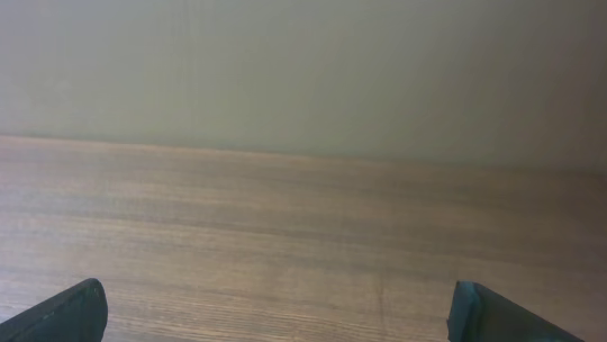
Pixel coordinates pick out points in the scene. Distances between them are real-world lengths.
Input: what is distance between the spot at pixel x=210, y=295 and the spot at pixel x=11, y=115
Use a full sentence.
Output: Measured in 3D, the distance from the spot at pixel x=210, y=295 to the spot at pixel x=11, y=115 is 23.1 inches.
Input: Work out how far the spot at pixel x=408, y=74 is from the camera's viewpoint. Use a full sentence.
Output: From where the picture was taken, the spot at pixel x=408, y=74 is about 22.7 inches away.
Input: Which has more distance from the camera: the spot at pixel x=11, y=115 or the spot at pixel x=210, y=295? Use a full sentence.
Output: Between the spot at pixel x=210, y=295 and the spot at pixel x=11, y=115, the more distant from the lens is the spot at pixel x=11, y=115.
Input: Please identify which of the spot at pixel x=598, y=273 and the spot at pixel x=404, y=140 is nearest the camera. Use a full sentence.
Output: Of the spot at pixel x=598, y=273 and the spot at pixel x=404, y=140, the lower depth value goes to the spot at pixel x=598, y=273.
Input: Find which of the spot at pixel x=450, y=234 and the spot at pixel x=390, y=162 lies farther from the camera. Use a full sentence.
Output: In this photo, of the spot at pixel x=450, y=234 and the spot at pixel x=390, y=162, the more distant one is the spot at pixel x=390, y=162.
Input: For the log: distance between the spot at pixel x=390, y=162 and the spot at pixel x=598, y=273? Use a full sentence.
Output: The vector from the spot at pixel x=390, y=162 to the spot at pixel x=598, y=273 has a length of 11.8 inches.
